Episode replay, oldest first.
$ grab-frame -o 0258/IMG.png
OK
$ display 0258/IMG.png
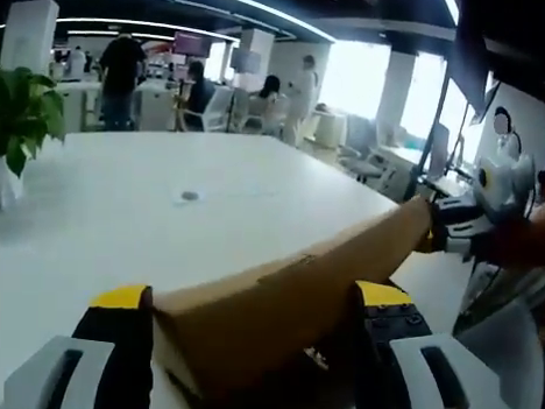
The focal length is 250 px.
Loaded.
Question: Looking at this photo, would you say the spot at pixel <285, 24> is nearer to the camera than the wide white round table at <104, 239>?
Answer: No.

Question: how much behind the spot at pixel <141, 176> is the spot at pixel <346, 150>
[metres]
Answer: About 2.23 meters.

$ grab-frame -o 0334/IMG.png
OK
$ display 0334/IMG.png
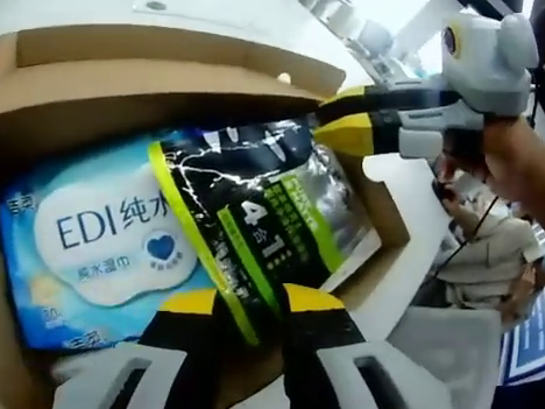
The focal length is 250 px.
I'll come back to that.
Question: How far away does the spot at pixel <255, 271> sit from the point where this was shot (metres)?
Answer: About 0.13 meters.

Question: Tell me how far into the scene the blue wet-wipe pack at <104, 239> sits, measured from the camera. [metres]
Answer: About 0.11 meters.

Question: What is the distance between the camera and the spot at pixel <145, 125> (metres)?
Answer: About 0.13 meters.

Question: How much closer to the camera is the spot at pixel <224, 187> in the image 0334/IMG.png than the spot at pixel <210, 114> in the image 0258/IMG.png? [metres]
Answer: 2.42 meters.

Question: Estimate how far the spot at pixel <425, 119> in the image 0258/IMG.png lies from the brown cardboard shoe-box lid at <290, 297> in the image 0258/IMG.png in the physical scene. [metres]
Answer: About 5.00 meters.

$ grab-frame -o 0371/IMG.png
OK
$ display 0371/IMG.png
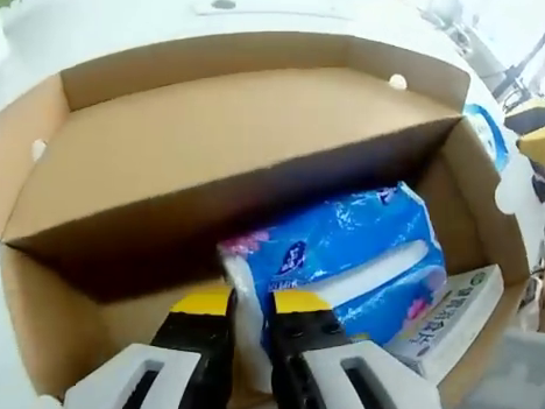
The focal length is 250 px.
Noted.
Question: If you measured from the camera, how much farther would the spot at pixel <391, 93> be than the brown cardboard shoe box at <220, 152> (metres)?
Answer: About 0.08 meters.

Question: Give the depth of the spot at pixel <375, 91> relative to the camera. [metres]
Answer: About 0.17 meters.

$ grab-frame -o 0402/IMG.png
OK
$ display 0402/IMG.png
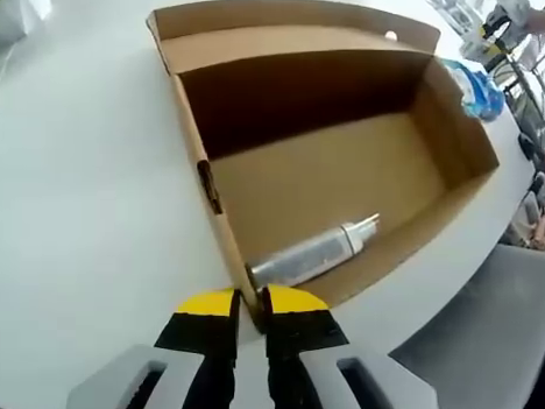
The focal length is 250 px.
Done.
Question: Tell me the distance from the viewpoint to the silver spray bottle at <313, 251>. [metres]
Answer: About 0.18 meters.

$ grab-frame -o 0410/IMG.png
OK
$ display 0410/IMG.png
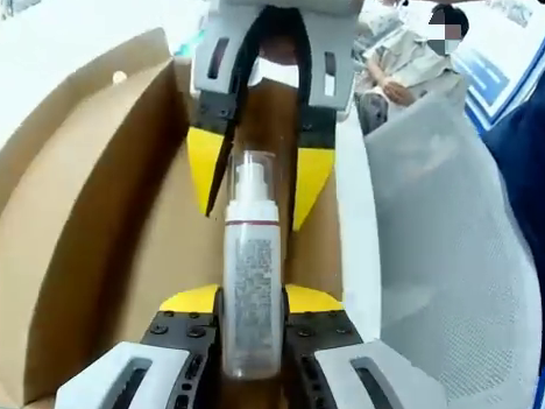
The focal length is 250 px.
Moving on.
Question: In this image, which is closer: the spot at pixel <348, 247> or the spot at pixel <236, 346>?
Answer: The spot at pixel <236, 346>.

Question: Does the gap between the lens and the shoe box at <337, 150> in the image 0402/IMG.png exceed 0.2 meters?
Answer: Yes.

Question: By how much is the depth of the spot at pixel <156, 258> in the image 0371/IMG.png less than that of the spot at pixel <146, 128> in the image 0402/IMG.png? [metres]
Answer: 0.08 meters.

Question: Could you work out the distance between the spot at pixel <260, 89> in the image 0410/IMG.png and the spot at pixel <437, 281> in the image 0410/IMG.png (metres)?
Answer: About 0.28 meters.

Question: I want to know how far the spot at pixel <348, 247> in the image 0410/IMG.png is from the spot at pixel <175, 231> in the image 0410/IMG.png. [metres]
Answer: About 0.18 meters.

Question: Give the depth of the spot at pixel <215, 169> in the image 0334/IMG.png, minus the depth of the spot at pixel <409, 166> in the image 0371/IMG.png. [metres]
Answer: -0.04 meters.

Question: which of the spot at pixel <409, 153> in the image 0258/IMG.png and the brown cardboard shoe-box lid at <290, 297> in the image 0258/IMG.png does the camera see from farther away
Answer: The spot at pixel <409, 153> in the image 0258/IMG.png.

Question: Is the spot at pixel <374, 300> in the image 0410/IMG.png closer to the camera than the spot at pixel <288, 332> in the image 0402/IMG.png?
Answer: No.

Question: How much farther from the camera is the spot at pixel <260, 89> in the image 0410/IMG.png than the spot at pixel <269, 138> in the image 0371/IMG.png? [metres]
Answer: 0.11 meters.

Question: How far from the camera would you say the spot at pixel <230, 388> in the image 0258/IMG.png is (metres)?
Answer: About 0.08 meters.

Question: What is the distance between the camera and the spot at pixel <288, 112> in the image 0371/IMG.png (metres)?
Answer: About 0.13 meters.

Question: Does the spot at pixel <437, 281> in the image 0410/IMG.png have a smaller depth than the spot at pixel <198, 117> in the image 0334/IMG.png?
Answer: No.

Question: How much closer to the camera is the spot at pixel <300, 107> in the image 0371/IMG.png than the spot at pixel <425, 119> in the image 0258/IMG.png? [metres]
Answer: 3.69 meters.

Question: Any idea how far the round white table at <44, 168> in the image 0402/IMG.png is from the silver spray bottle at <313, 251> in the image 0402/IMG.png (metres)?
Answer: About 0.27 meters.

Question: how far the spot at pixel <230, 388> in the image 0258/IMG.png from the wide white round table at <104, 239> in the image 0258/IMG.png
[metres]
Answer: About 0.39 meters.

